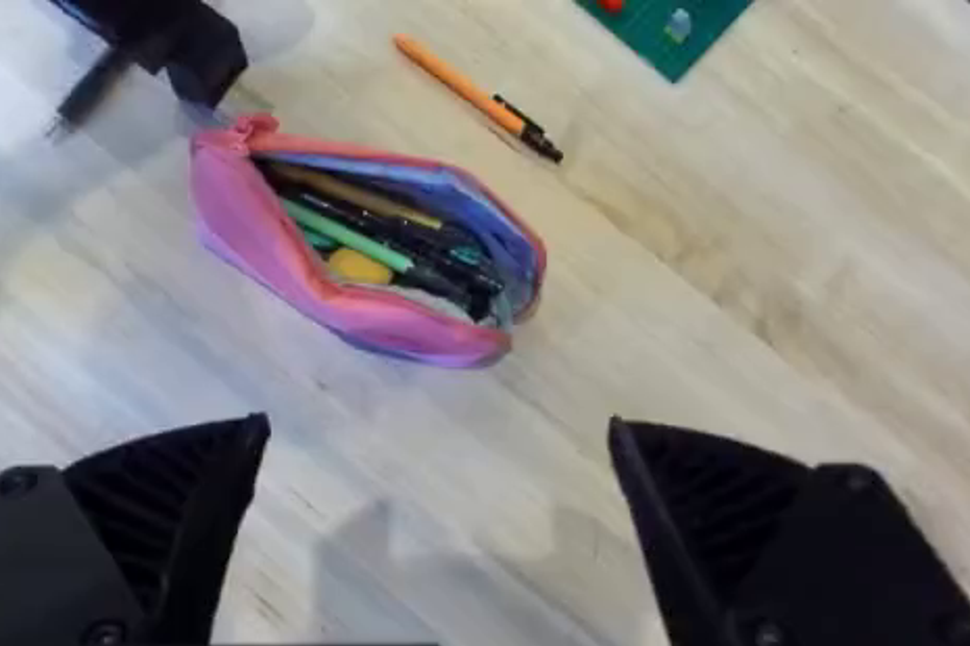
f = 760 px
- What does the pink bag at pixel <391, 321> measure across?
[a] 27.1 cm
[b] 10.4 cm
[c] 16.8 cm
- b
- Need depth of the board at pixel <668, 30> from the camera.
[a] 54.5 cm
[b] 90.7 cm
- a
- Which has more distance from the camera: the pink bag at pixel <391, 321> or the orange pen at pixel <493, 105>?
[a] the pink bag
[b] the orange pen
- b
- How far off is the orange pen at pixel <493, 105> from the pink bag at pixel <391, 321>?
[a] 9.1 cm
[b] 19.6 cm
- b
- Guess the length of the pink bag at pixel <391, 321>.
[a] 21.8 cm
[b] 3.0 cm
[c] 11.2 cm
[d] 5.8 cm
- a
